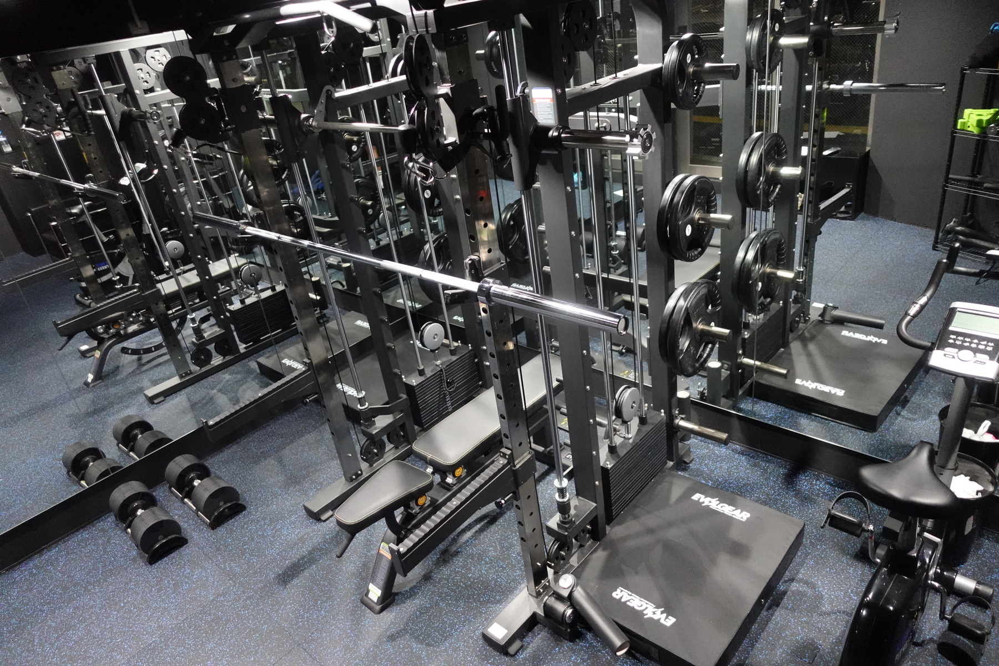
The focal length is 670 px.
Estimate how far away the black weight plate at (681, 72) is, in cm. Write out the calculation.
Endpoints: (688, 33), (688, 110)
True size ≈ 25.4 cm
Apparent size = 110 − 33 = 77 px
Distance from the camera = focal length × true size / apparent size = 670 × 25.4 / 77 = 221.0 cm
